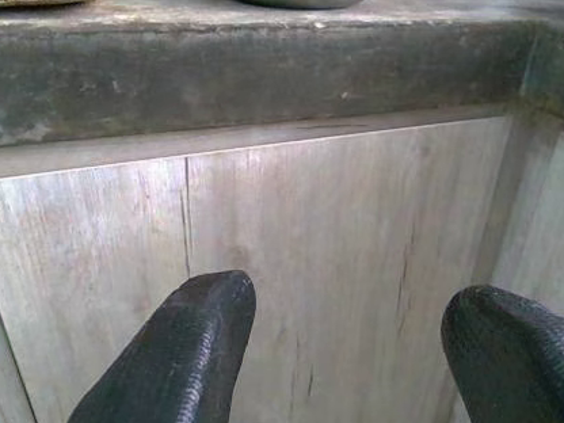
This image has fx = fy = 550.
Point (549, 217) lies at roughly 21.2 inches from the camera.
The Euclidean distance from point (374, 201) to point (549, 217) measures 7.3 inches.
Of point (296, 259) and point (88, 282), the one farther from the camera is point (296, 259).
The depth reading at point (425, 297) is 24.2 inches.
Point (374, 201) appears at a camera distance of 20.2 inches.
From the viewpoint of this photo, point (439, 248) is 22.9 inches away.
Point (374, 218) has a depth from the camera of 20.7 inches.
